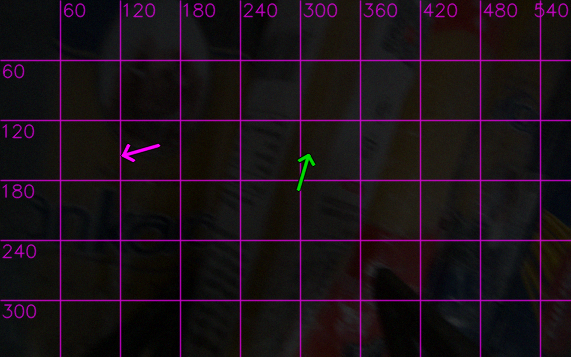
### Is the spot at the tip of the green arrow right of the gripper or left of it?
right

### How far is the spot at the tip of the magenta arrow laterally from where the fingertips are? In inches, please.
left by 2.4 in

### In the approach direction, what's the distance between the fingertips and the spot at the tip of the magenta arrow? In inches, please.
~0.4 in

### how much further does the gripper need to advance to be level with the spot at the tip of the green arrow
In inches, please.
~0.4 in

